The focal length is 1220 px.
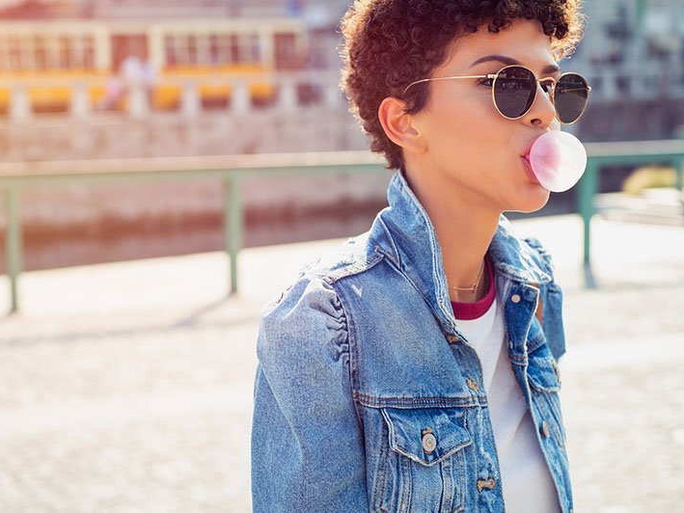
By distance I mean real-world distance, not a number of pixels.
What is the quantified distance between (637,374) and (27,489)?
2590 mm

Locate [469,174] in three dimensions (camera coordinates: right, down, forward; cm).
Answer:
(18, -12, 174)

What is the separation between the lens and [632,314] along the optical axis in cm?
657

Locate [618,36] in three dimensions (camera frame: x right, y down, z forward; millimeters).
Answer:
(9991, -7955, 44039)

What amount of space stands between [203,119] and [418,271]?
2718 centimetres

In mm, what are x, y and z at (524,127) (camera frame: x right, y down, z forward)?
(258, -182, 1725)

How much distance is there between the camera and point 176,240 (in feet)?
87.3

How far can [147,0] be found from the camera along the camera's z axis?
3878 centimetres

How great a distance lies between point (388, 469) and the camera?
159 centimetres

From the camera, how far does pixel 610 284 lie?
25.3ft

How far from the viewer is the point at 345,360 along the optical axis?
158 cm

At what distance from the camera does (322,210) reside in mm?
29075

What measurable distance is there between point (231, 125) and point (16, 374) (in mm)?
23830

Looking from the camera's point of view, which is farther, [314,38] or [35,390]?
[314,38]

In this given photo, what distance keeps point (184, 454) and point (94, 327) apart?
2650 mm

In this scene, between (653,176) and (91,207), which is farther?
(91,207)

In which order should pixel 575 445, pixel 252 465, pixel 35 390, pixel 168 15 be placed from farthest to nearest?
pixel 168 15, pixel 35 390, pixel 575 445, pixel 252 465

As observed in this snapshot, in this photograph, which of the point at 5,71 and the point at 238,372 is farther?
the point at 5,71

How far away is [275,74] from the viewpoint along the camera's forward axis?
3339 cm

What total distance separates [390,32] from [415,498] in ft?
2.12

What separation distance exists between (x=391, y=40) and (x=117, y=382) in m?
3.79

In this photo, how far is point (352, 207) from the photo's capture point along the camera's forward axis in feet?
96.4

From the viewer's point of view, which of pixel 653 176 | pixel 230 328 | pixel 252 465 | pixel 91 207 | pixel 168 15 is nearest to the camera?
pixel 252 465
